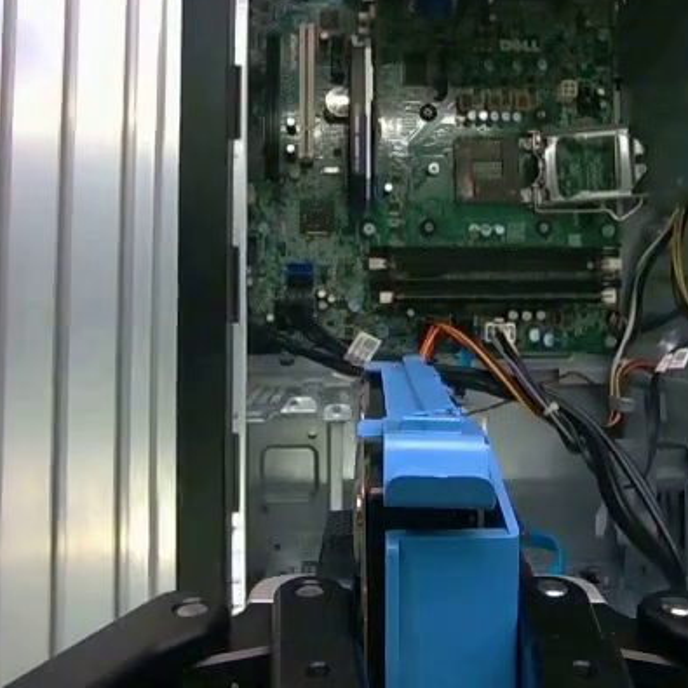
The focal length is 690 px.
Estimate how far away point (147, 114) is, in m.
0.455
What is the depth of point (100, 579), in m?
0.436
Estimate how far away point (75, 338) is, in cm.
44.4
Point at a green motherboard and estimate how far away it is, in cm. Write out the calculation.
Pixel: (472, 82)
Edge pixels: (430, 318), (436, 24)
Span in the image = √((436 − 430)² + (318 − 24)²) = 294 px
Real span ≈ 19.3 cm
Depth = focal length × real span / span in the image = 690 × 19.3 / 294 = 45.3 cm
